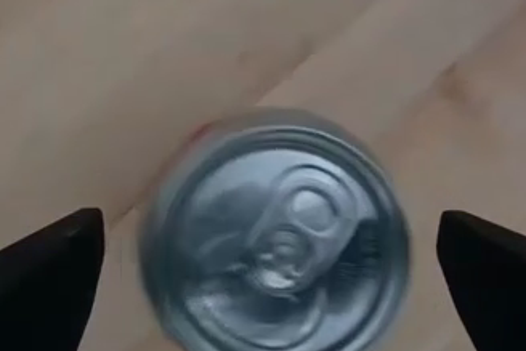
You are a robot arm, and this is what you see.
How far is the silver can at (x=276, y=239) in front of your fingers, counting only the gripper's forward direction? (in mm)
7mm.
